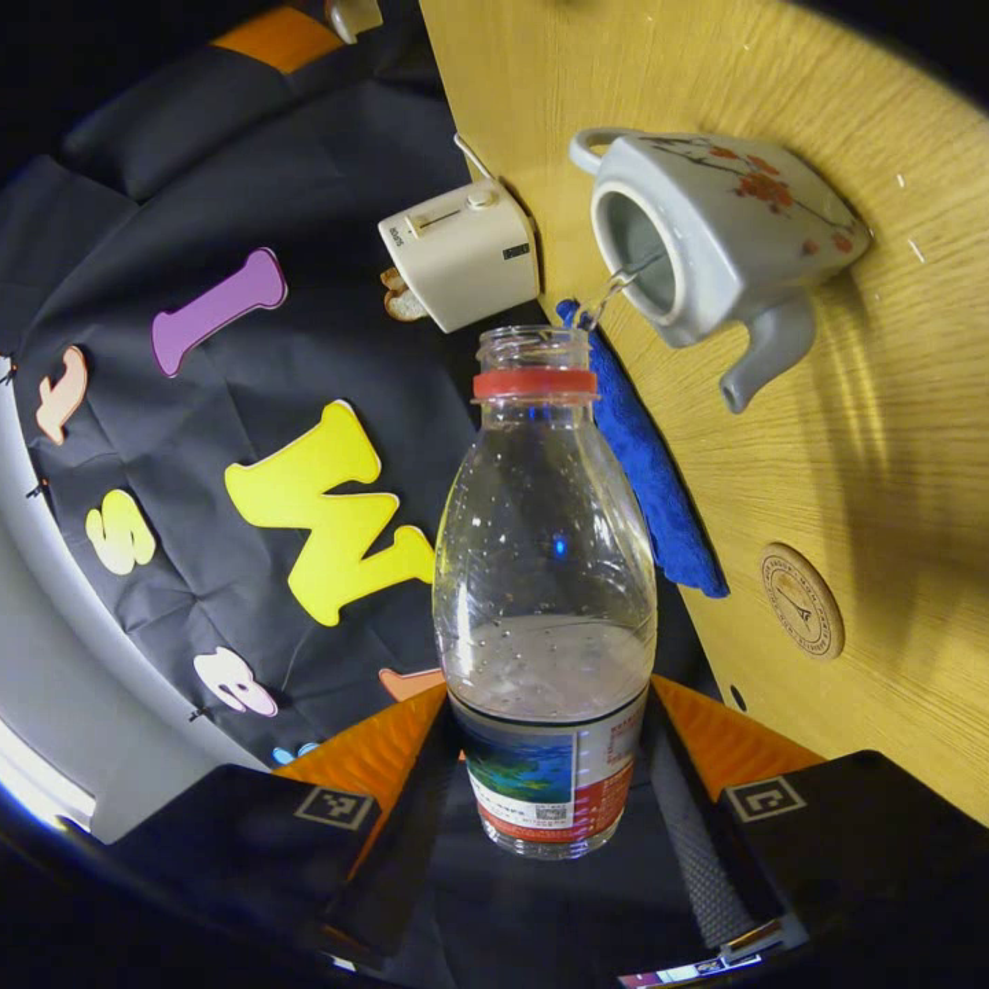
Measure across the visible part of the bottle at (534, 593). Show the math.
Real size ≈ 5.2 cm
Opposite edges: (433, 593), (655, 593)
Apparent size = 655 - 433 = 222 px
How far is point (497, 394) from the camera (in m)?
0.10
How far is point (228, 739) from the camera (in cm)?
74.1
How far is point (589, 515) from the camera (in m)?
0.09
